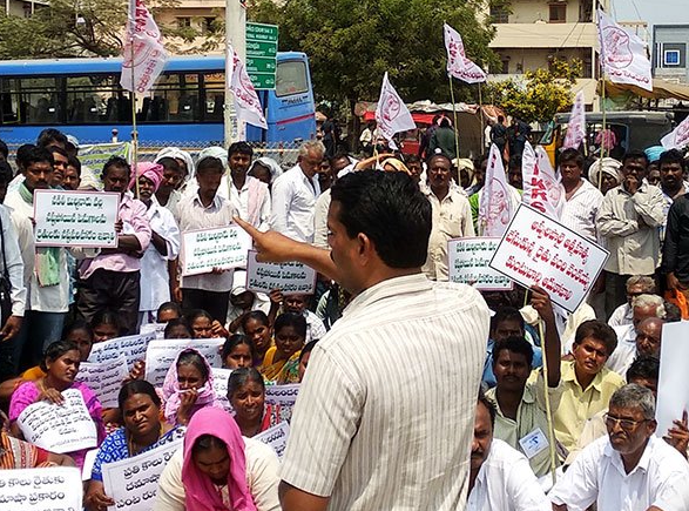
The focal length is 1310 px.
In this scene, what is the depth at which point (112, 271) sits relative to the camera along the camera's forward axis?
843 centimetres

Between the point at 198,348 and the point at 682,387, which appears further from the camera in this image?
the point at 198,348

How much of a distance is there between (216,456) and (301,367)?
218cm

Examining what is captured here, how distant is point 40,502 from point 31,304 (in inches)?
89.9

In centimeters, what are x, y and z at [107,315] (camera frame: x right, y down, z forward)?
(-148, 37, 833)

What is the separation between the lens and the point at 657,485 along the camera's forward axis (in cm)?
547

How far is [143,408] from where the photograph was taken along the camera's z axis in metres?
6.41

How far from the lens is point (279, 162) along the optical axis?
21.6 metres

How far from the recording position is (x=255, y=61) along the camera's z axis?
57.4 feet

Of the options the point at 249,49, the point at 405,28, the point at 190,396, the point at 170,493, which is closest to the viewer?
the point at 170,493

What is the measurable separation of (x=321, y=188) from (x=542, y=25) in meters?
49.7

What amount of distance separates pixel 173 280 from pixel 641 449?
168 inches

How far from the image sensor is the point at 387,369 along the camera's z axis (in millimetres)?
2696

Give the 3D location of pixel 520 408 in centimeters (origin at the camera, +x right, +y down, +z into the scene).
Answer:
(85, 73, 639)

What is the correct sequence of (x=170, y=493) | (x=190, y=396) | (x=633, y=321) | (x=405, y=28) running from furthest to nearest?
(x=405, y=28)
(x=633, y=321)
(x=190, y=396)
(x=170, y=493)

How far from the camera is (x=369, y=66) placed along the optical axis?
35.8 m

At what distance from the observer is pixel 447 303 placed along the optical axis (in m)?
2.83

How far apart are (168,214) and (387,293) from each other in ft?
20.2

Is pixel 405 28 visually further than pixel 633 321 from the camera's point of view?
Yes

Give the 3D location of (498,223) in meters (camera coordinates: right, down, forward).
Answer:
(1.07, -0.22, 9.12)

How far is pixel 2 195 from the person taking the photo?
7.54m

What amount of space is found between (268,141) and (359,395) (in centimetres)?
2614
